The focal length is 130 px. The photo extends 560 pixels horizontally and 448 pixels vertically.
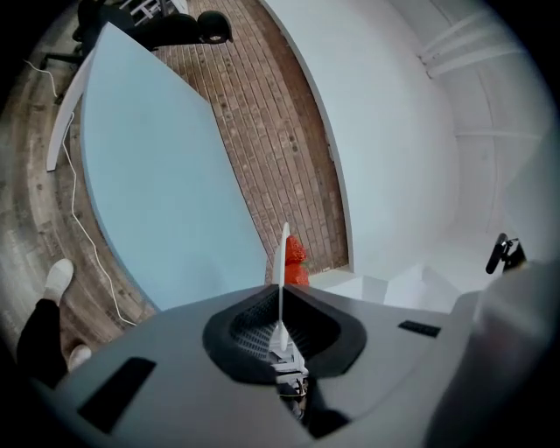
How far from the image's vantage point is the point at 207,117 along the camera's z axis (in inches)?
23.00

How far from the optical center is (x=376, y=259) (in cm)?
98.3

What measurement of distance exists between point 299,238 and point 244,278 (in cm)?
58.4

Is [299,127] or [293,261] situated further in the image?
[299,127]

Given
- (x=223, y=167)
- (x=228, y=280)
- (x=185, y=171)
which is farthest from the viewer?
(x=223, y=167)

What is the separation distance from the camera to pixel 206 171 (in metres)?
0.488

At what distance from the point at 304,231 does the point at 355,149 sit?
2.187 feet

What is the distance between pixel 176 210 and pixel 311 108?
95.9cm

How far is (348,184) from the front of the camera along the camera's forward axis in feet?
2.494

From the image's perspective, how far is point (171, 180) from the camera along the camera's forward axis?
283 millimetres

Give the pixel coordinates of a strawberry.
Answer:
(296, 257)

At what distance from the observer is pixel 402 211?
83.5 centimetres

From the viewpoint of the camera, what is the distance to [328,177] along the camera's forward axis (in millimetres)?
867

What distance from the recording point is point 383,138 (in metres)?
0.652

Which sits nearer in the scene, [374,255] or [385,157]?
[385,157]

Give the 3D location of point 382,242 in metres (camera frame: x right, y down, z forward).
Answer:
(0.846, 0.168, 0.925)

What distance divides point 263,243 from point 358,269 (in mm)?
841

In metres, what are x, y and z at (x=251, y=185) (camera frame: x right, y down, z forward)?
(-0.194, -0.248, 0.862)
